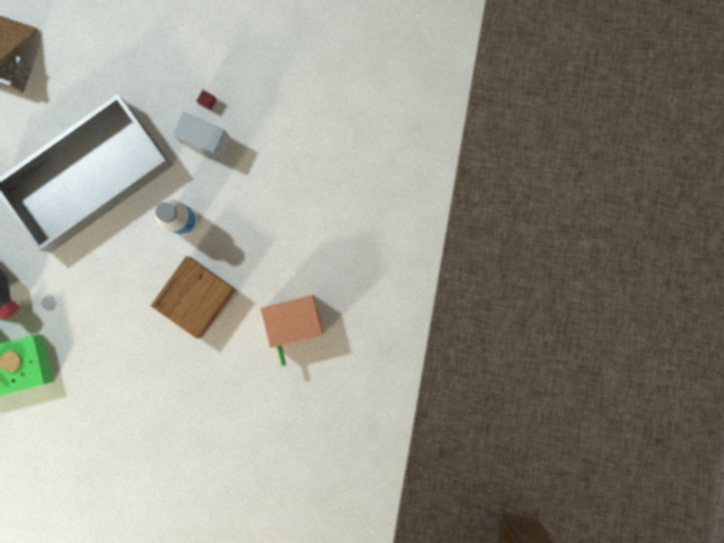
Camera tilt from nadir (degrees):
3
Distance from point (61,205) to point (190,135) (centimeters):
25.5
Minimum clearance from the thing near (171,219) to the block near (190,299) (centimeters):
3.9
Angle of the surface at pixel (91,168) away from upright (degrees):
90
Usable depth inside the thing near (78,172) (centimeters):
4.0
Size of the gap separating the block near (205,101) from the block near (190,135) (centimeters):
2.8
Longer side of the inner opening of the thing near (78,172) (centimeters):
23.9
